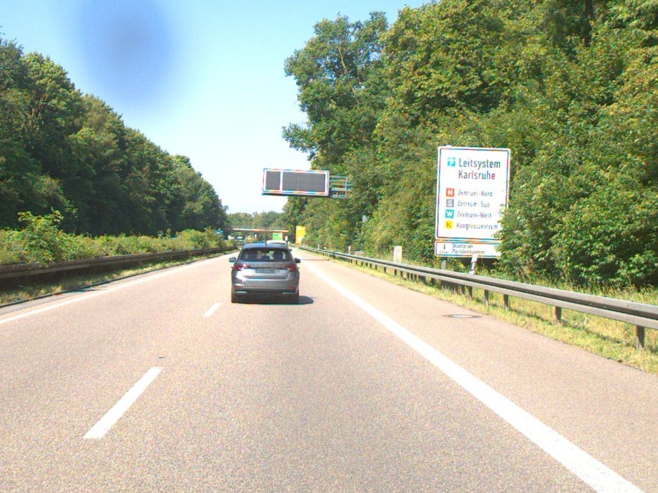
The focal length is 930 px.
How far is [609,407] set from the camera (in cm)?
887

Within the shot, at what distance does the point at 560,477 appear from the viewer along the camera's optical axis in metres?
6.24

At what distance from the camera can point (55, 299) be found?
22.7 m

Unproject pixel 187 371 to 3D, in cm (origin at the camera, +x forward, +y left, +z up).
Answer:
(1078, 164, -139)

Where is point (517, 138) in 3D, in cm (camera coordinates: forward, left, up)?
(3193, -641, 349)

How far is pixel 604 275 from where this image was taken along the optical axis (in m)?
20.2

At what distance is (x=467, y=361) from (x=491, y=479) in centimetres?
623

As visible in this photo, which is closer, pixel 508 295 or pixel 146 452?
pixel 146 452

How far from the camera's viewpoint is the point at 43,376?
10.2 meters

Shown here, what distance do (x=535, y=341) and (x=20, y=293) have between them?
1316 centimetres

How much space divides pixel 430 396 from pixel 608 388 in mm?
2246

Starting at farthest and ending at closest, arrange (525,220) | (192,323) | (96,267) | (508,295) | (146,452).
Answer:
(96,267) → (525,220) → (508,295) → (192,323) → (146,452)

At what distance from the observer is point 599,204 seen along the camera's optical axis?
19.6 metres

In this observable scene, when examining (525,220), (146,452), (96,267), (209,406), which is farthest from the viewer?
(96,267)

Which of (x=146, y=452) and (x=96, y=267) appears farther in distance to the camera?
(x=96, y=267)

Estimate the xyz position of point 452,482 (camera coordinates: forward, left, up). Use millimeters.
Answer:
(6023, -792, -1444)

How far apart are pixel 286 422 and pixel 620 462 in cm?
275

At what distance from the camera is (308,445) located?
702 centimetres

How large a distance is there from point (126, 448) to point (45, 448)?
58 cm

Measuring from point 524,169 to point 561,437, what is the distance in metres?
21.3

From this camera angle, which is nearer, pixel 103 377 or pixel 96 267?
pixel 103 377

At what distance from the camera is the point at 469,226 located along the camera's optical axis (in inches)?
1249

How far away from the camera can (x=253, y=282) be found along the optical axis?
21691mm
